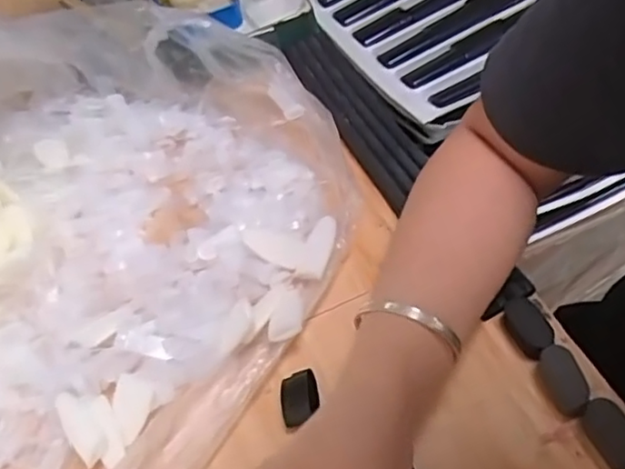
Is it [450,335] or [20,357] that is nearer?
[450,335]

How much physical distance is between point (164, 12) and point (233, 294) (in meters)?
0.24

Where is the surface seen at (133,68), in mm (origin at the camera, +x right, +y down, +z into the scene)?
(-156, -145, 550)

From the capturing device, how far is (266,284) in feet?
1.38

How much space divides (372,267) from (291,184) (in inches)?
3.76

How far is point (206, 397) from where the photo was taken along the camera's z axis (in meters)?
0.38

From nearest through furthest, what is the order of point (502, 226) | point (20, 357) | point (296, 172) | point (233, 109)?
1. point (502, 226)
2. point (20, 357)
3. point (296, 172)
4. point (233, 109)

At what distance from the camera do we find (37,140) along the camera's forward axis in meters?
0.53

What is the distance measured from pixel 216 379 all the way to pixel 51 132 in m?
0.29

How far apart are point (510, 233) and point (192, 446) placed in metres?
0.23

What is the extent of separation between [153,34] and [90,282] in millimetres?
203

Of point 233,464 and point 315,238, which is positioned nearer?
point 233,464

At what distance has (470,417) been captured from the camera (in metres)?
0.35

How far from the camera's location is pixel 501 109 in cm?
35.8

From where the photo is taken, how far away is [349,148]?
48.8 centimetres

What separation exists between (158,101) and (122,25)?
0.07 metres

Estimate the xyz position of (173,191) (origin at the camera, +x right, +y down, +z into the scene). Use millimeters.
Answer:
(-113, -35, 512)

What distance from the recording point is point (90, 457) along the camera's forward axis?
36.5cm

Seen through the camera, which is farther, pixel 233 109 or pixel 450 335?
pixel 233 109

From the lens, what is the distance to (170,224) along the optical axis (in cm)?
48.4

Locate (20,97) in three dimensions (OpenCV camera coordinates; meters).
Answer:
(-0.261, -0.123, 0.571)

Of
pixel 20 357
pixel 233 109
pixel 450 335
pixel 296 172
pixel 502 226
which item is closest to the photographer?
pixel 450 335

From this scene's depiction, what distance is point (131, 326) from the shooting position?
1.314 feet
